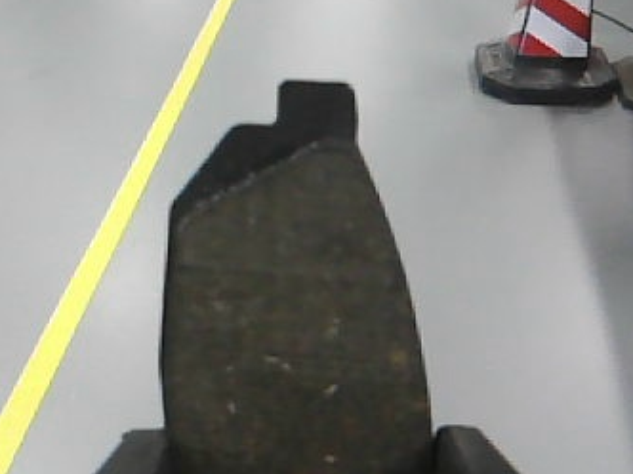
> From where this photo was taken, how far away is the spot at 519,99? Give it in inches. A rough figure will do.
Roughly 99 in.
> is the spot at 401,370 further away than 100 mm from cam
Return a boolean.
true
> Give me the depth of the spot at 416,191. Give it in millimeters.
Looks like 2141 mm.
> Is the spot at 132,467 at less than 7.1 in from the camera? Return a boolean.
true
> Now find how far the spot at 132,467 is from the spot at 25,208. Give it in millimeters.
Just about 2015 mm.
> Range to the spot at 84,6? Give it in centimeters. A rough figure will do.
It's 310 cm away.
